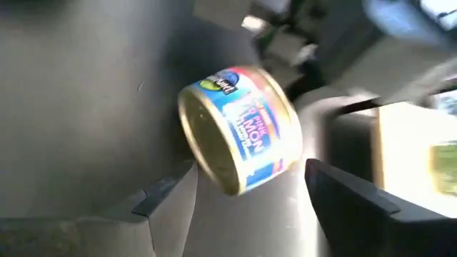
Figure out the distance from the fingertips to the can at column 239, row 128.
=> 23 millimeters.
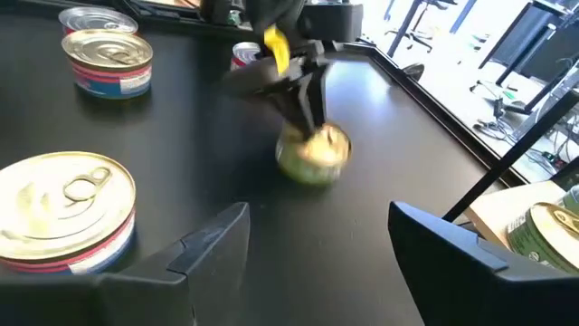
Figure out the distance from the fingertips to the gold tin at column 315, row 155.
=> 203 millimeters.
